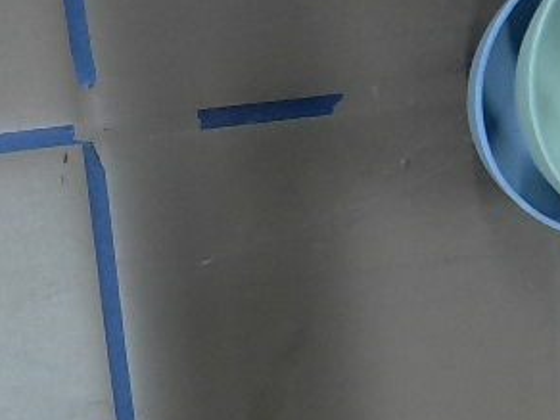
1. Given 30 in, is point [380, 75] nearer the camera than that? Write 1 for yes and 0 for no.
1
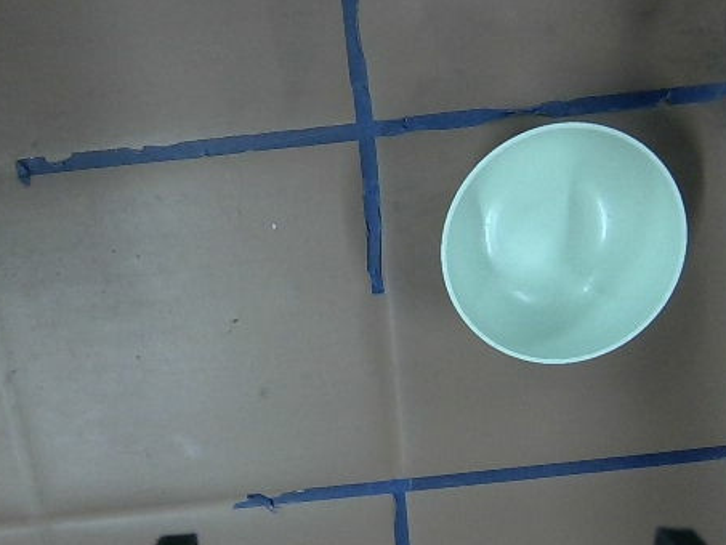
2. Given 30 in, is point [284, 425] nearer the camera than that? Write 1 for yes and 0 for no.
1
